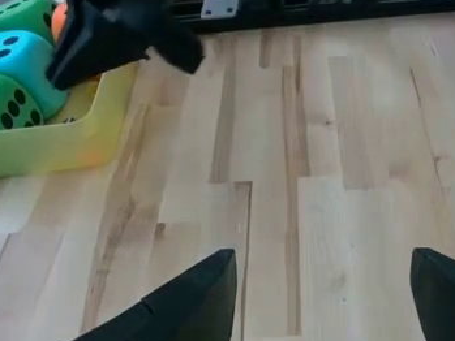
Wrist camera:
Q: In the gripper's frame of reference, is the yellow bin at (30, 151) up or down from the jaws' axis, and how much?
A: Move 50 millimeters down.
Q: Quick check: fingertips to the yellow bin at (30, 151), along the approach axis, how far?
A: 306 millimeters or so.
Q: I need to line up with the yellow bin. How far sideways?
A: From here, 266 millimeters to the left.
